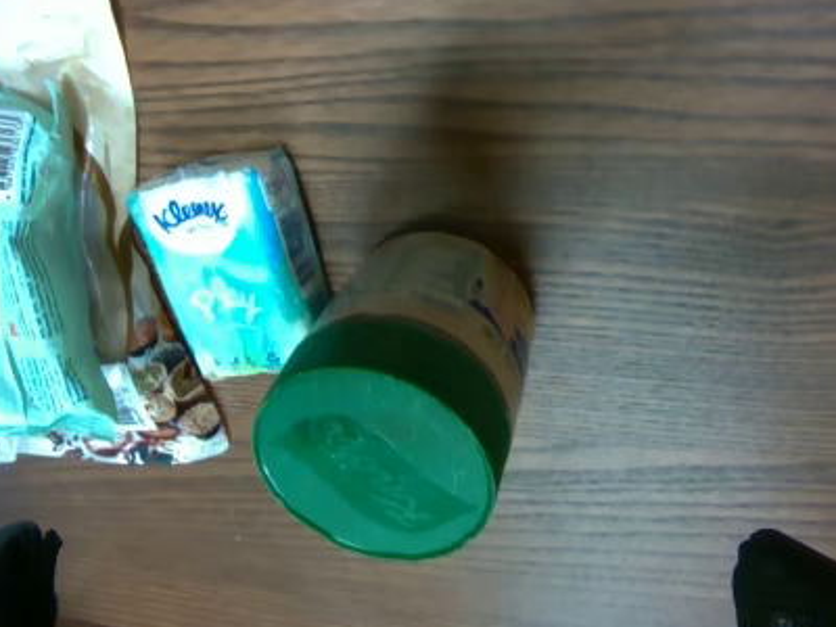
The side of the image the small teal pack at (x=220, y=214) must move toward to reach the lid is the right.
The way the lid must go, vertically in the frame, to land at the small teal pack is up.
